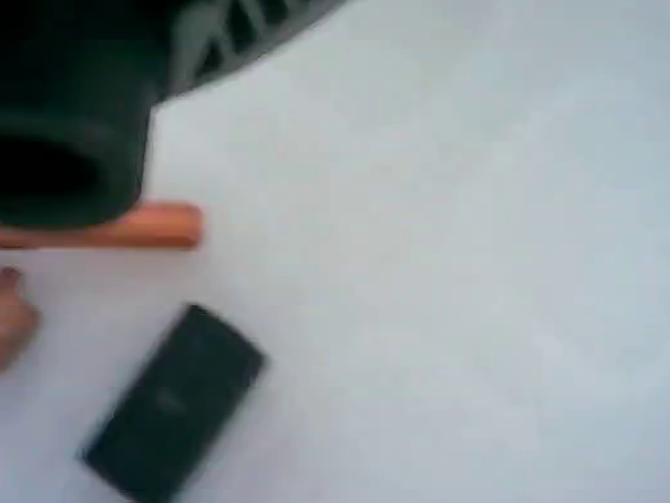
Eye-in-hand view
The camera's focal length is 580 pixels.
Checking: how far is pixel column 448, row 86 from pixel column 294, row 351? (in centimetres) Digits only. 14.0
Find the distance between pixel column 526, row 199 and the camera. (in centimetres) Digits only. 27.4
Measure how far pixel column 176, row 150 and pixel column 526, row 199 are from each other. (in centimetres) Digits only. 16.1
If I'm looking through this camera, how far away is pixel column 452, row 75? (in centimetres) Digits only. 26.7
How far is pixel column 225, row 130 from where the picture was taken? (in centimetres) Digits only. 25.6
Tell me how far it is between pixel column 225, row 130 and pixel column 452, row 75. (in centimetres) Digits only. 10.5
